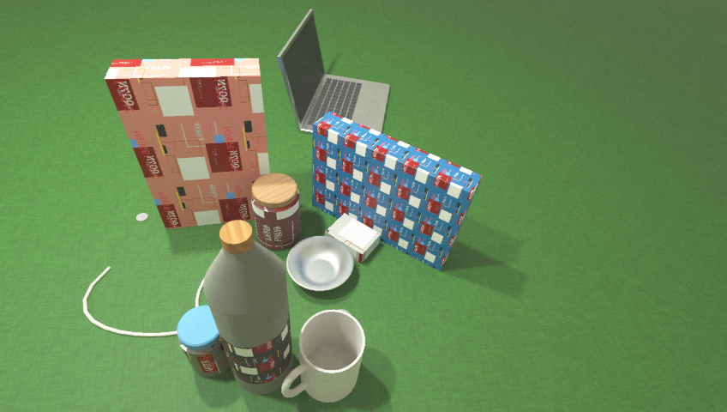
- Estimate the distance that separates the laptop located at column 324, row 87 and pixel column 339, row 84. A rough figure will do. Reply in plain English.
- The distance is about 5 cm.
- At what distance from the camera does the laptop located at column 324, row 87 appear? A rough figure will do. Reply in plain English.
- It's about 116 cm away.
- how far is it the bottle located at column 250, row 309 to the box located at column 354, row 236
A rough figure will do. Reply in plain English.
- It's about 37 cm.
- The box located at column 354, row 236 — depth? A rough figure will do. Reply in plain English.
- Approximately 74 cm.
- Pixel column 225, row 300 to pixel column 303, row 69, how far? A rough figure will do. Reply in plain English.
- Around 78 cm, point to point.
- How far is the bottle located at column 250, row 309 from me, looking through this camera? A rough figure will do. Reply in plain English.
- Depth: 39 cm.
- From the camera's point of view, is pixel column 225, row 300 or pixel column 349, row 52 farther away? Reply in plain English.
- That would be pixel column 349, row 52.
